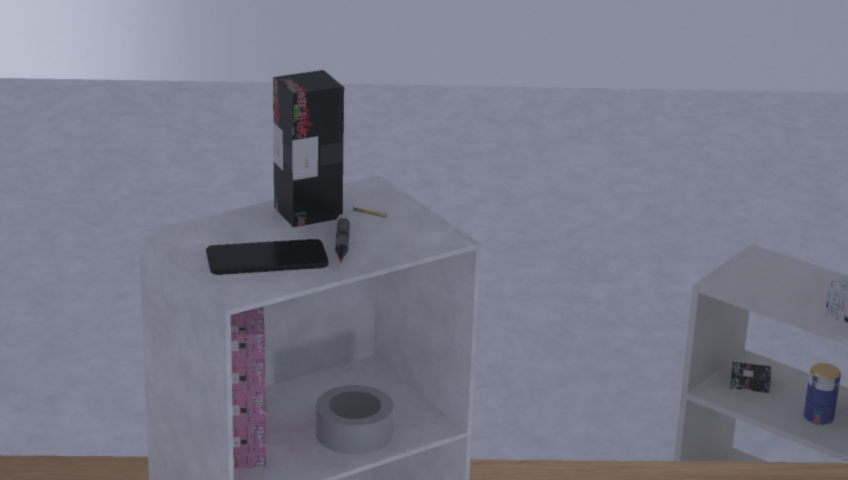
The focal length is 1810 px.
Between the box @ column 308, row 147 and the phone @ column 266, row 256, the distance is 0.6 feet.
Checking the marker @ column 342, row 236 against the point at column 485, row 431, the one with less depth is the marker @ column 342, row 236.
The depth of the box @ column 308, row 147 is 8.1 feet.
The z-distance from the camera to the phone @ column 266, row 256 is 7.9 feet.
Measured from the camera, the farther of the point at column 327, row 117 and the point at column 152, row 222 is the point at column 152, row 222.
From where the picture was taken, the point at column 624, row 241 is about 19.5 feet away.
